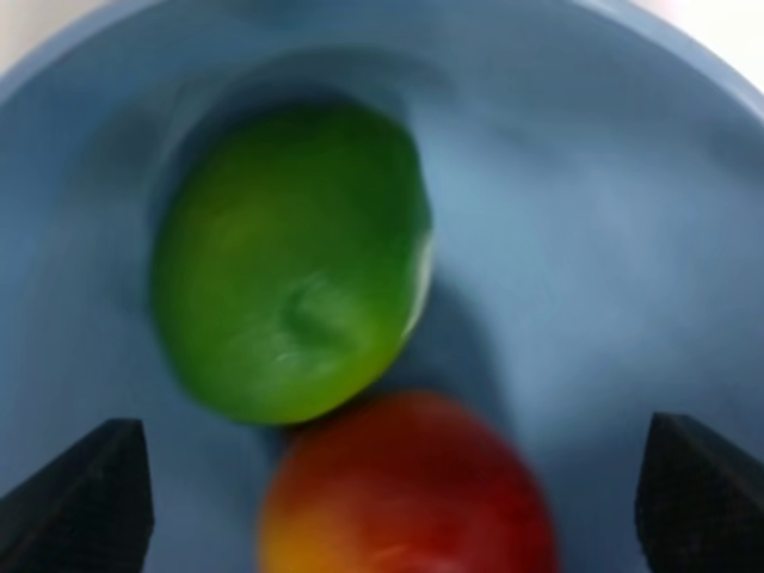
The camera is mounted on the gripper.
The gripper needs to line up with the bowl at (622, 240); what side-to-side move does that take?
[A] left by 6.1 centimeters
[B] right by 6.1 centimeters
B
Which direction, up or down in its own view, must the hand go to point right at the bowl at (622, 240)?
[A] up
[B] down
A
Tell me how far into the scene the bowl at (622, 240) sits, measured from the camera.
[A] 61.8 centimeters
[B] 18.8 centimeters
[C] 34.1 centimeters
B
